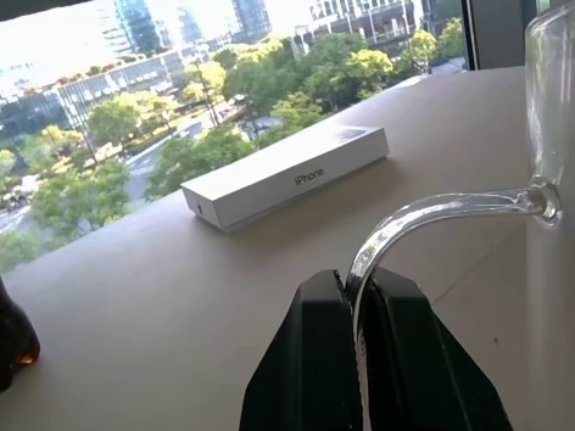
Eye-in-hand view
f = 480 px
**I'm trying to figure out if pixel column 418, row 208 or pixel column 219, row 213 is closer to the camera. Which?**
pixel column 418, row 208

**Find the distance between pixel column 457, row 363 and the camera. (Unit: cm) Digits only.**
6.6

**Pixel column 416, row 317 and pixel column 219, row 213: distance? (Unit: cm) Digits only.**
32.9

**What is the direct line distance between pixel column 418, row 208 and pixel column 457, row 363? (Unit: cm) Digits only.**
3.7

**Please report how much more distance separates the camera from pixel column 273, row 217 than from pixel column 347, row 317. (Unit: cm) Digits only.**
32.0

